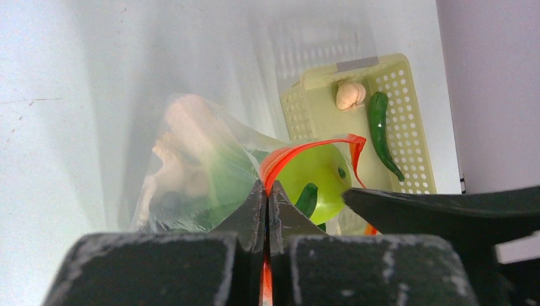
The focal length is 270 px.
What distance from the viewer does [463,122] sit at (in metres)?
0.664

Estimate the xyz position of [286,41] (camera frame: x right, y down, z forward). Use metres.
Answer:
(0.023, -0.181, 0.443)

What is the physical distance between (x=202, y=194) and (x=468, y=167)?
65.5 centimetres

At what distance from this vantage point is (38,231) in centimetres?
30.5

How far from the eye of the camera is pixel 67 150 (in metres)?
0.318

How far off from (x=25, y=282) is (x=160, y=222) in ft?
0.481

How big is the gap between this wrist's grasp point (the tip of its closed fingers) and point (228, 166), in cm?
23.7

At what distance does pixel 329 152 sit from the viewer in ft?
0.690

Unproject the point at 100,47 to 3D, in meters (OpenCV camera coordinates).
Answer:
(-0.212, -0.131, 0.335)

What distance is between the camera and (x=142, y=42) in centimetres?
35.5

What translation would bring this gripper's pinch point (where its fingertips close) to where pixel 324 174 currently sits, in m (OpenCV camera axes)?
(0.041, -0.003, 0.056)

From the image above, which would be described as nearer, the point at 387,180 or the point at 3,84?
the point at 3,84

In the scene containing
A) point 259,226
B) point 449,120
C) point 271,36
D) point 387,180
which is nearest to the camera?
point 259,226

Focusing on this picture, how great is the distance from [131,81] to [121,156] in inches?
3.78

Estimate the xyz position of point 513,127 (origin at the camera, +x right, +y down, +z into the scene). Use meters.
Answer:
(0.517, -0.055, 0.580)

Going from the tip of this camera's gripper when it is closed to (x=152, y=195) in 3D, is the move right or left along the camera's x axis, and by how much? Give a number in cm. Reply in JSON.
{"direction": "left", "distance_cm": 15.4}

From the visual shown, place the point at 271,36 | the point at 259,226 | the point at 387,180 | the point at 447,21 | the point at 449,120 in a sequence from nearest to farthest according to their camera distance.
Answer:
the point at 259,226, the point at 271,36, the point at 387,180, the point at 449,120, the point at 447,21

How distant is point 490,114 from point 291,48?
499 millimetres

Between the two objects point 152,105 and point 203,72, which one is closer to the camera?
point 152,105

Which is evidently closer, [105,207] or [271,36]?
[105,207]

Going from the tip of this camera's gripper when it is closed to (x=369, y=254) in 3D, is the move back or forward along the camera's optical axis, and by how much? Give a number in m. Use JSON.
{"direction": "back", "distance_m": 0.116}

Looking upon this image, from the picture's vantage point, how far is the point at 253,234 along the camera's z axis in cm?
7.9

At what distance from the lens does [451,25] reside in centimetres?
64.7

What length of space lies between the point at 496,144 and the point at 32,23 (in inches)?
33.35

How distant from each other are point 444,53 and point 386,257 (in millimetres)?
810

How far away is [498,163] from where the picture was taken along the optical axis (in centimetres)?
61.6

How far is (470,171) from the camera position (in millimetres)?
673
